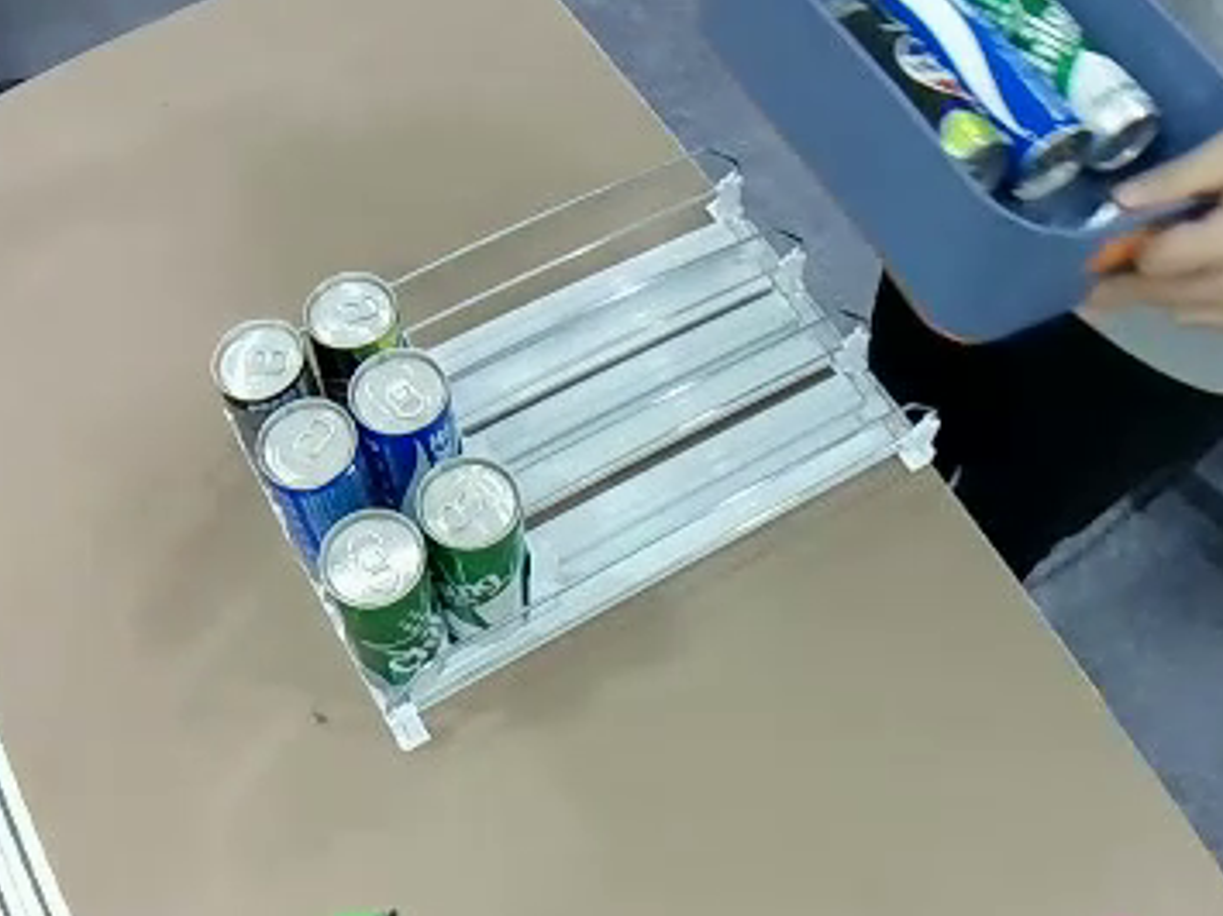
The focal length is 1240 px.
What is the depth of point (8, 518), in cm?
71.2
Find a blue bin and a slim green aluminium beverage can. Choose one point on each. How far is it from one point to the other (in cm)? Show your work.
Blue bin: at (983, 266), depth: about 55.5 cm
Slim green aluminium beverage can: at (463, 504), depth: about 59.1 cm
Offset across the image: about 27.0 cm
Depth offset = 59.1 - 55.5 = 3.6 cm
Distance = sqrt(offset across the image^2 + depth offset^2) = sqrt(27.0^2 + 3.6^2) = 27.2 cm
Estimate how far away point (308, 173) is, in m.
0.834
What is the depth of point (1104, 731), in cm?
73.4
